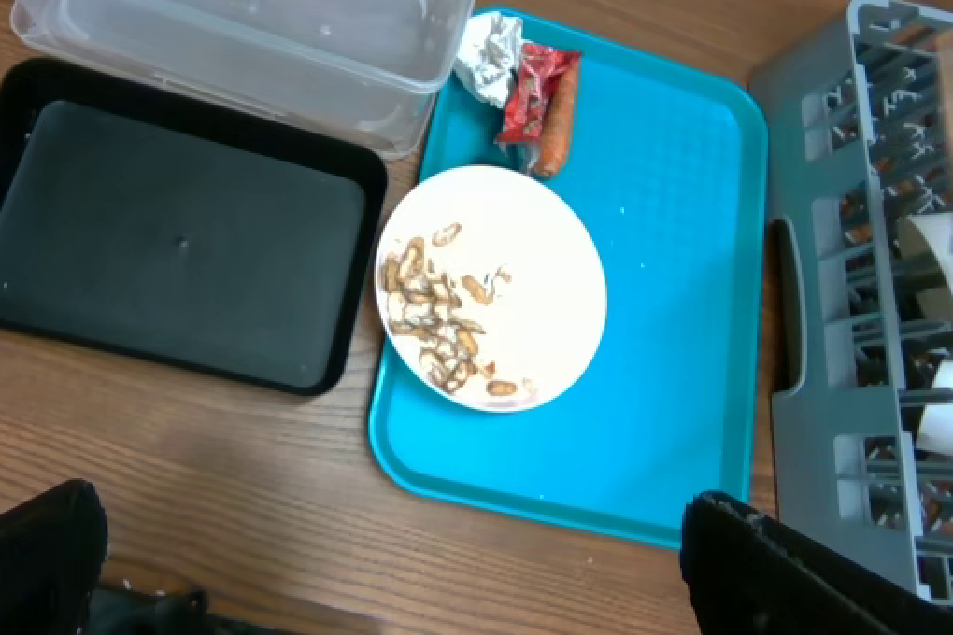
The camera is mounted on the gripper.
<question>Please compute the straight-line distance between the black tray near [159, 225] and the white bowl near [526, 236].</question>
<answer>276 millimetres</answer>
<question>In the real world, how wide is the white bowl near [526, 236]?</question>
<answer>185 millimetres</answer>
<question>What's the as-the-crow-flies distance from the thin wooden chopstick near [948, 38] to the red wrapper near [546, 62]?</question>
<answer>356 millimetres</answer>
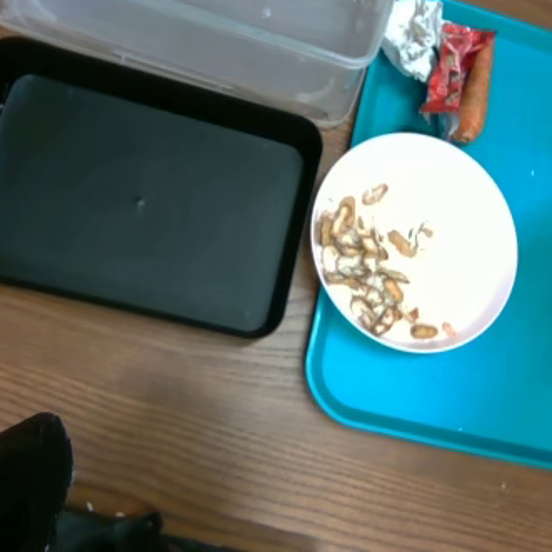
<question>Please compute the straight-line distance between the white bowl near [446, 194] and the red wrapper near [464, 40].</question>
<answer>150 millimetres</answer>
